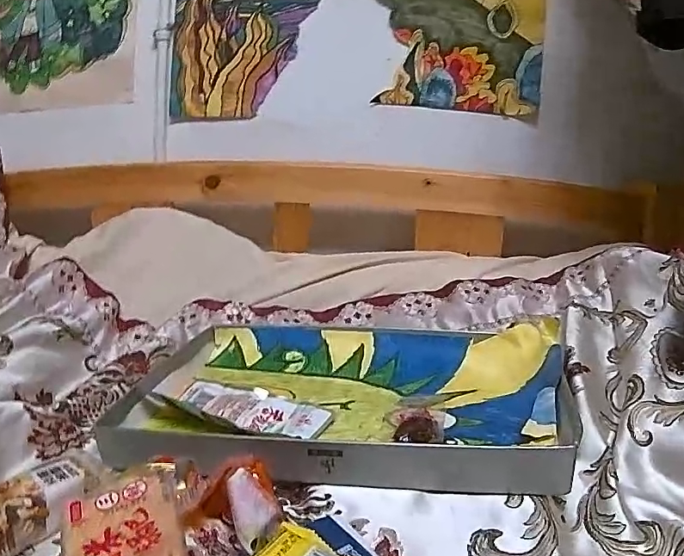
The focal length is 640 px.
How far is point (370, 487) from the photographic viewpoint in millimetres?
412

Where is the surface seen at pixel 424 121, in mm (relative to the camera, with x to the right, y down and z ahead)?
(115, -224, 892)

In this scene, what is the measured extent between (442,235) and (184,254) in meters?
0.336

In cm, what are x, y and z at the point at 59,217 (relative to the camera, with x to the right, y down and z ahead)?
(-40.1, -10.1, 86.6)

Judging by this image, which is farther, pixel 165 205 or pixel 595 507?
pixel 165 205

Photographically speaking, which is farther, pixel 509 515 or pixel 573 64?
pixel 573 64

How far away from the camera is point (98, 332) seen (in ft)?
2.218

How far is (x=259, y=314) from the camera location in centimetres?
72.9

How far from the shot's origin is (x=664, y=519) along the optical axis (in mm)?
371

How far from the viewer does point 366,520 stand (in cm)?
38.2

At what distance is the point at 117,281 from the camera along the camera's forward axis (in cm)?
74.9

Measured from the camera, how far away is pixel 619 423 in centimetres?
49.2

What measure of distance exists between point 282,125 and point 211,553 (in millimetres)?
678

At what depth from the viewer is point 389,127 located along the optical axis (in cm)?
89.5

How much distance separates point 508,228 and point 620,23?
0.372 metres

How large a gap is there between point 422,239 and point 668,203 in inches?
13.88

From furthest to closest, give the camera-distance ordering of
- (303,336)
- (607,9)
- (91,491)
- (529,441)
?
(607,9) → (303,336) → (529,441) → (91,491)

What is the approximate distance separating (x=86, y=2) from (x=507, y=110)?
0.635 meters

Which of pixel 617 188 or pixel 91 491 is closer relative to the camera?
pixel 91 491

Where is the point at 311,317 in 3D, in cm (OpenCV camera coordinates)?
(-3.6, 4.5, 74.3)

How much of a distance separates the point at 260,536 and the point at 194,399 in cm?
23.4

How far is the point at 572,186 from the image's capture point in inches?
33.03

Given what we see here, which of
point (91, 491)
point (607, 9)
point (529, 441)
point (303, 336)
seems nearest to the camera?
point (91, 491)
